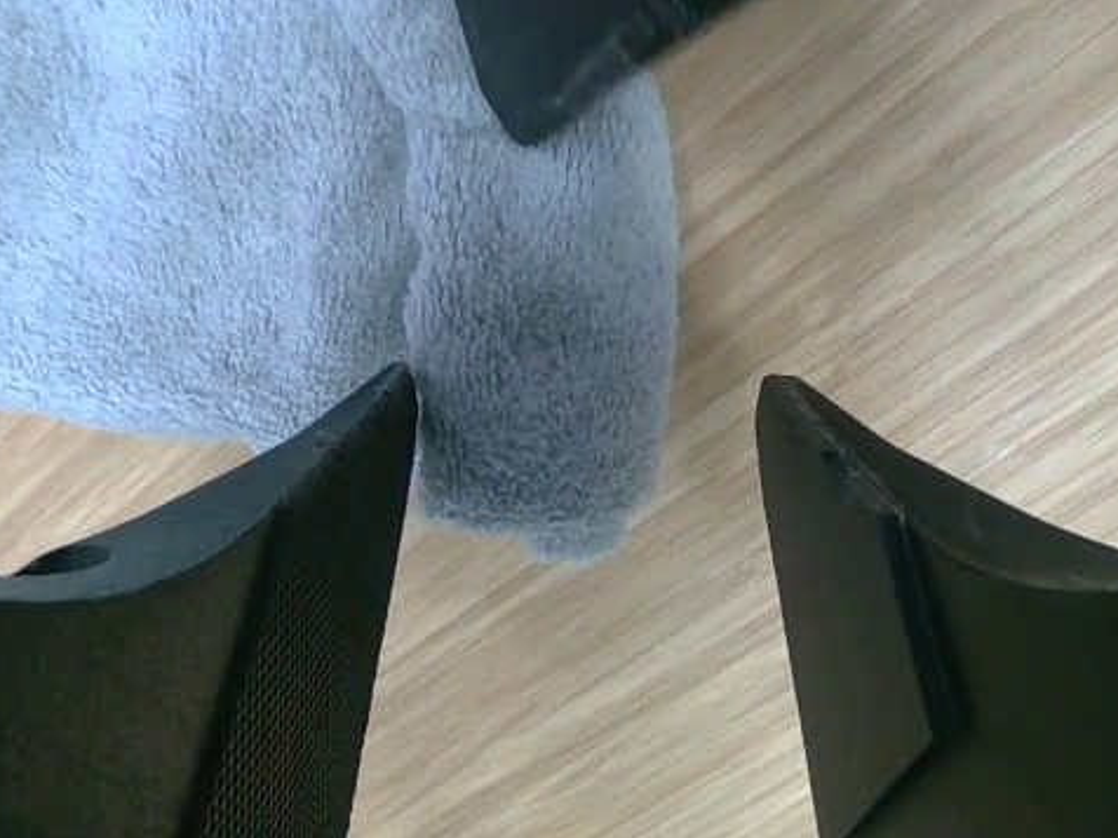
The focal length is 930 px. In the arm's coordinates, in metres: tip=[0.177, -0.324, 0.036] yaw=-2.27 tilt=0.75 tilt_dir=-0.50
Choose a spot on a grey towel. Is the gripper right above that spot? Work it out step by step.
Grey towel: at (193, 174)
Going straight down, the gripper lands at: (594, 397)
Offset right in the image ≈ -0.076 m
Offset up in the image ≈ 0.035 m
Image right, in the arm's axes = (cos(yaw), sin(yaw)) = (cos(-2.27), sin(-2.27)) = (-0.644, -0.765)
Image up, in the arm's axes = (-sin(yaw), cos(yaw)) = (0.765, -0.644)
Move = offset right · image right + offset up · image up = -0.076 · (-0.644, -0.765) + 0.035 · (0.765, -0.644) = (0.076, 0.036) m
Goal = tip + move = (0.177, -0.324) + (0.076, 0.036) = (0.253, -0.288) m
Length of the move = √(0.076² + 0.036²) = 0.084 m
Lined up (within 0.02 m)? 0.084 ≥ 0.02, so no
